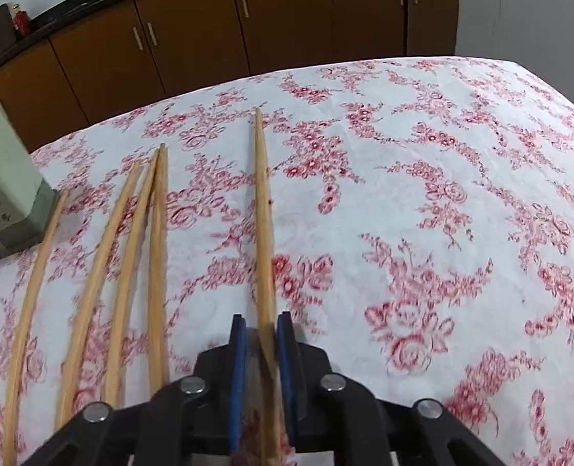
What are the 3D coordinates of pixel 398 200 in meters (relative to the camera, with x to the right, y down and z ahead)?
(0.065, -0.019, 0.175)

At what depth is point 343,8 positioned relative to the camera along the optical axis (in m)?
1.125

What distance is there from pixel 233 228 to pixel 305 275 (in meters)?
0.050

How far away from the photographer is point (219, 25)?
1.060 m

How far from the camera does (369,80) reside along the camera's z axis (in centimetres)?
28.3

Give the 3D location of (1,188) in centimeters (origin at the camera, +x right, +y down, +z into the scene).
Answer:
(-18.4, -3.3, 14.1)

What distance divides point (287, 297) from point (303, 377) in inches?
2.42

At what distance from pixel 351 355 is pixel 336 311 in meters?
0.022

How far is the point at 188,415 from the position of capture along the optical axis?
6.4 centimetres

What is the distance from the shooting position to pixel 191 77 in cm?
119.5

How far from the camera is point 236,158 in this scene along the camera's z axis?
211mm

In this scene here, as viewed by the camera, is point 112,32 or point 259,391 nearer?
point 259,391

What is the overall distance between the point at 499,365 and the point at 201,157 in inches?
8.70

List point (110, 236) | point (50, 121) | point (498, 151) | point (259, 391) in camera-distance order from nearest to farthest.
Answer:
point (259, 391) → point (110, 236) → point (498, 151) → point (50, 121)

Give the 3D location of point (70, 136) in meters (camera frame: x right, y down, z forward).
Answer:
(-0.233, -0.109, 0.273)

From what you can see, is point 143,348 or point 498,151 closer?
point 143,348

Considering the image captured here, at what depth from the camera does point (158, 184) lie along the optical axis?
198 millimetres

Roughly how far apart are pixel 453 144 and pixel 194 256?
0.198 m

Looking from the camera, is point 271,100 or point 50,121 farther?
point 50,121

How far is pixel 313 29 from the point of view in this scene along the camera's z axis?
1.184 metres

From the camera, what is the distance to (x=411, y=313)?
129mm

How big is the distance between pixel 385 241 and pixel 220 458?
0.412 feet

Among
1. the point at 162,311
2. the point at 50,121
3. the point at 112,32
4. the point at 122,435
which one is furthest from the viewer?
the point at 50,121
